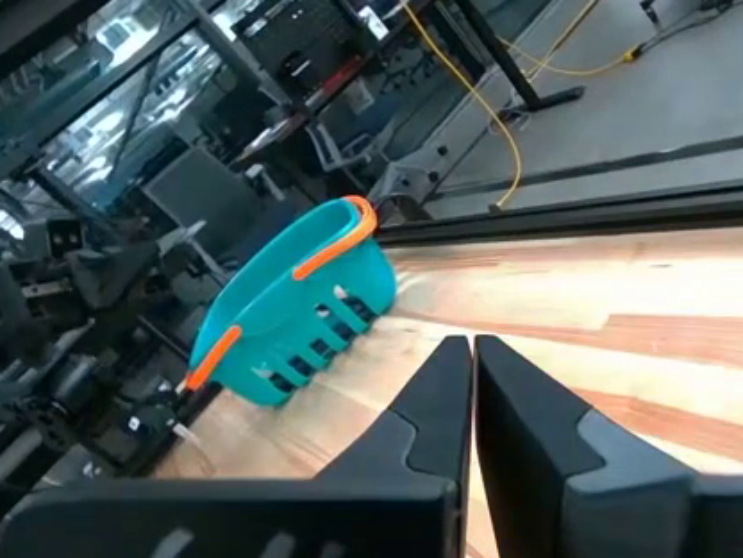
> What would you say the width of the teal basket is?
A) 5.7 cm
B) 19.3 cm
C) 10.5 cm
B
